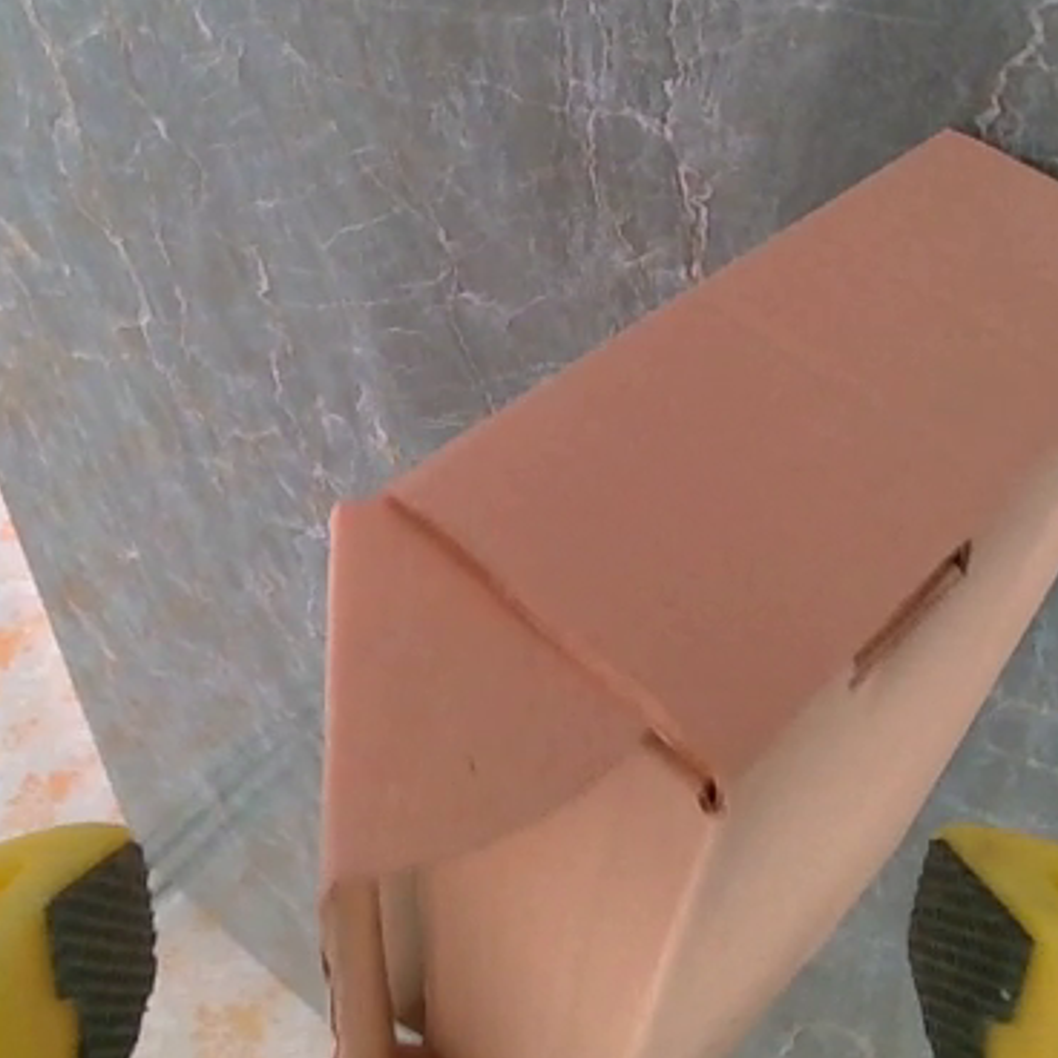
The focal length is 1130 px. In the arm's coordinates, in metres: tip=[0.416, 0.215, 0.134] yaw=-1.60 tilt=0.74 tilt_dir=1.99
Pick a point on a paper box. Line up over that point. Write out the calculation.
Paper box: pixel (671, 633)
Going straight down, the gripper lands at: (1039, 271)
Gap right in the image ≈ 0.002 m
Gap up in the image ≈ 0.018 m (measured in the arm's xy plane; from this camera angle, the point appears below the landing spot)
Image right, in the arm's axes = (cos(yaw), sin(yaw)) = (cos(-1.60), sin(-1.60)) = (-0.029, -1.000)
Image up, in the arm's axes = (-sin(yaw), cos(yaw)) = (1.000, -0.029)
Move = gap right · image right + gap up · image up = 0.002 · (-0.029, -1.000) + 0.018 · (1.000, -0.029) = (0.018, -0.003) m
Goal = tip + move = (0.416, 0.215) + (0.018, -0.003) = (0.434, 0.212) m
Distance to move = √(0.018² + (-0.003)²) = 0.018 m
Lined up to begin with (within 0.02 m)? 0.018 < 0.02, so yes
